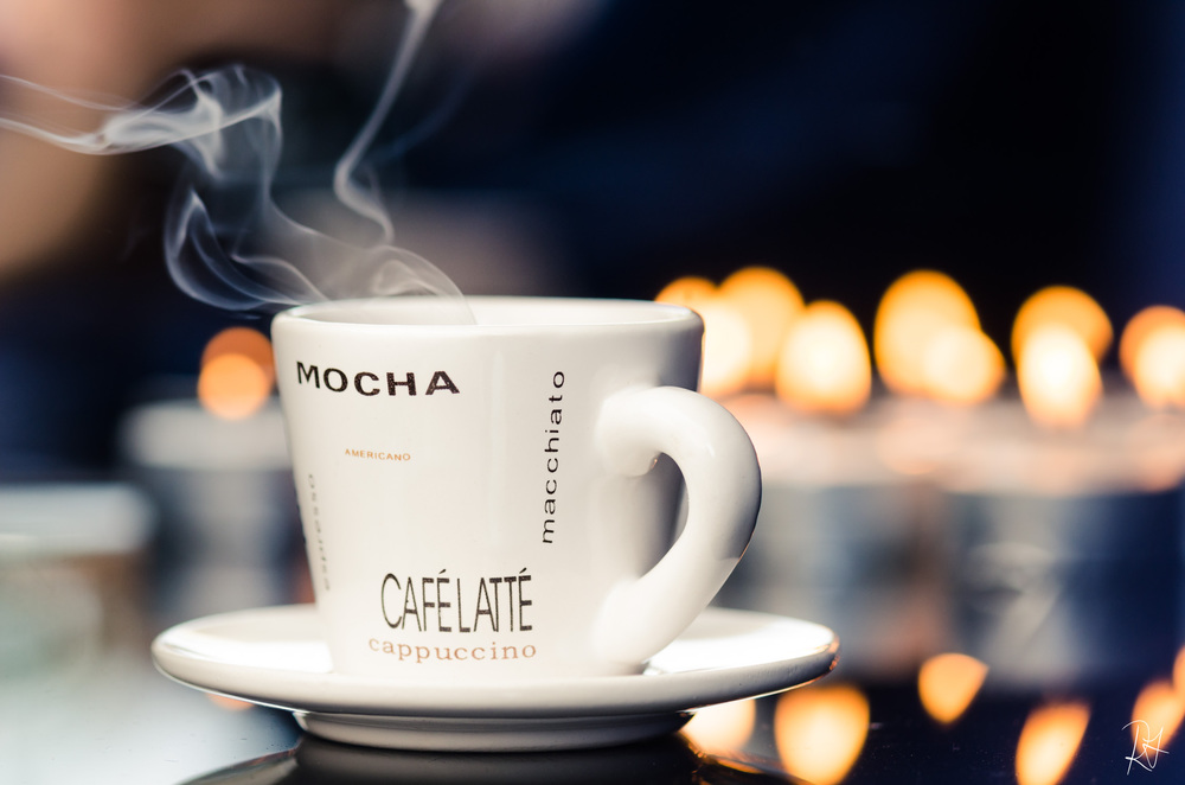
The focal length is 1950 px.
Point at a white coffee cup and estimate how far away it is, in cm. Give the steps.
Position in the image: (507, 483)
Edges: (290, 447), (753, 518)
Size in the image = sqrt((753 - 290)^2 + (518 - 447)^2) = 468 px
Physical size ≈ 9.8 cm
Depth = focal length * physical size / size in the image = 1950 * 9.8 / 468 = 40.8 cm
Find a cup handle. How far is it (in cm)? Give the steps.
Position in the image: (706, 512)
Edges: (652, 655), (692, 391)
Size in the image = sqrt((692 - 652)^2 + (655 - 391)^2) = 267 px
Physical size ≈ 5.5 cm
Depth = focal length * physical size / size in the image = 1950 * 5.5 / 267 = 40.2 cm
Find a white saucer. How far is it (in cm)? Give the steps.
Position in the image: (493, 709)
Edges: (161, 671), (820, 676)
Size in the image = sqrt((820 - 161)^2 + (676 - 671)^2) = 659 px
Physical size ≈ 13.3 cm
Depth = focal length * physical size / size in the image = 1950 * 13.3 / 659 = 39.4 cm
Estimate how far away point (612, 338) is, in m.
0.409
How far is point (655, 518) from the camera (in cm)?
42.7
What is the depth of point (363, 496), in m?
0.413
